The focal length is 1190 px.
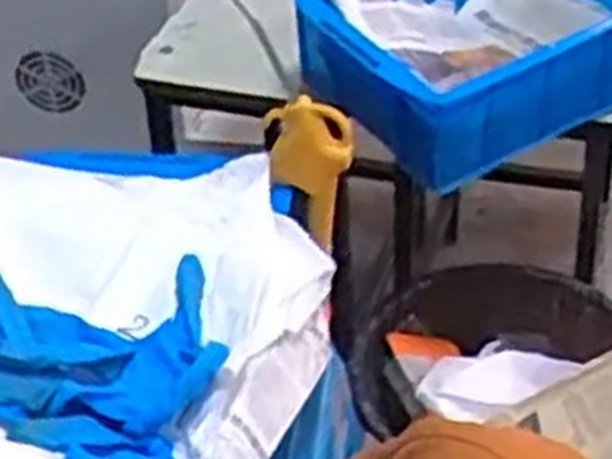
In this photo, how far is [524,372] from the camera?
1.15m

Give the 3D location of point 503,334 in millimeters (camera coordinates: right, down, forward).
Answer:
(200, 106, 1201)

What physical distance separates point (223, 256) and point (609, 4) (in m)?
0.63

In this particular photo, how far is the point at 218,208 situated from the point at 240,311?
8.2cm

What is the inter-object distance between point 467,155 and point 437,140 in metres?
0.03

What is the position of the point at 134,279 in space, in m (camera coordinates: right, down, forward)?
(-0.109, 0.031, 0.771)

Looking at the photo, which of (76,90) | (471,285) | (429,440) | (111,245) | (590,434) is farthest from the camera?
(76,90)

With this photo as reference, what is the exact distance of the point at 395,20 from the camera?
112.7cm

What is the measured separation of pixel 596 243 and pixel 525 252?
13.5 centimetres

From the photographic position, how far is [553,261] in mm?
1698

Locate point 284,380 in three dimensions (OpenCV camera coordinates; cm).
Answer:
(-1.3, 9.3, 73.9)

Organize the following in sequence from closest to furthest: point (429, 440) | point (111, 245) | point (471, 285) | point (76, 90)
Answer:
point (429, 440) → point (111, 245) → point (471, 285) → point (76, 90)

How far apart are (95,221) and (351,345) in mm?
440

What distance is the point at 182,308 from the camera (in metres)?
0.74

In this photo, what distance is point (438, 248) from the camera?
1.65 meters

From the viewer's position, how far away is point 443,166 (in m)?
1.03

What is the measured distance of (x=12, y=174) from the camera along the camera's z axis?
2.638 ft

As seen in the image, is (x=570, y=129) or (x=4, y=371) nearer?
(x=4, y=371)

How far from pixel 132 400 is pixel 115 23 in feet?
3.15

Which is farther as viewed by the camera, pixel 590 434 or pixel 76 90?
pixel 76 90

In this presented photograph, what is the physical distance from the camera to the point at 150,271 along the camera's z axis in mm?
770

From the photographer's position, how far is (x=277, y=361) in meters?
0.74

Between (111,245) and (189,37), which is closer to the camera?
(111,245)
